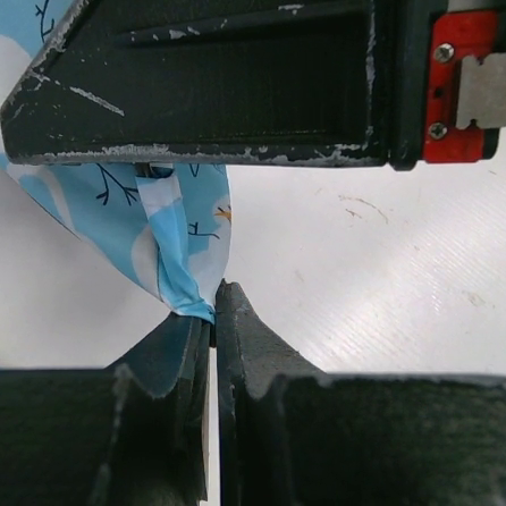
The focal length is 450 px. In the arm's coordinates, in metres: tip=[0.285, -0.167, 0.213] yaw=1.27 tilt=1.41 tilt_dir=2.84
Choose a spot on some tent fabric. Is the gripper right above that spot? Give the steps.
Tent fabric: at (177, 258)
Going straight down, the gripper lands at: (215, 292)
Offset right in the picture ≈ -0.010 m
Offset up in the picture ≈ -0.002 m
Picture right, in the arm's axes = (cos(yaw), sin(yaw)) = (cos(1.27), sin(1.27)) = (0.296, 0.955)
Picture up, in the arm's axes = (-sin(yaw), cos(yaw)) = (-0.955, 0.296)
Move = offset right × picture right + offset up × picture up = -0.010 × (0.296, 0.955) + (-0.002) × (-0.955, 0.296) = (-0.001, -0.010) m
New position = tip + move = (0.285, -0.167) + (-0.001, -0.010) = (0.284, -0.177) m
Distance to move = √((-0.001)² + (-0.010)²) = 0.010 m
Lined up (within 0.02 m)? 0.010 < 0.02, so yes
